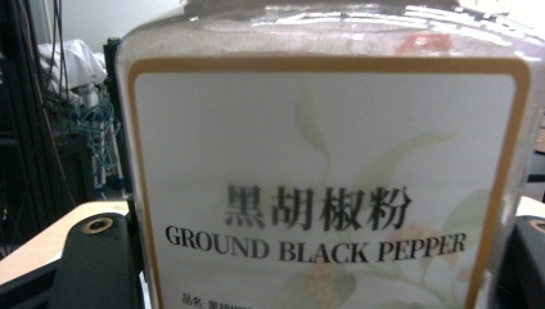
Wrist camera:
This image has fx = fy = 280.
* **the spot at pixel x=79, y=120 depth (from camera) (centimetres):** 189.1
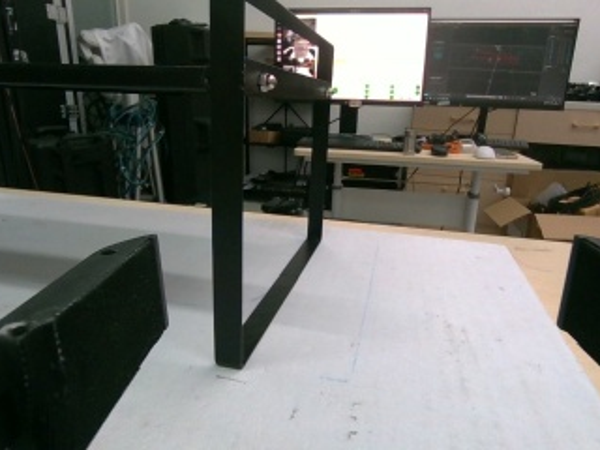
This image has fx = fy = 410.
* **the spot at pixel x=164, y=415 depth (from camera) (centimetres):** 20.2
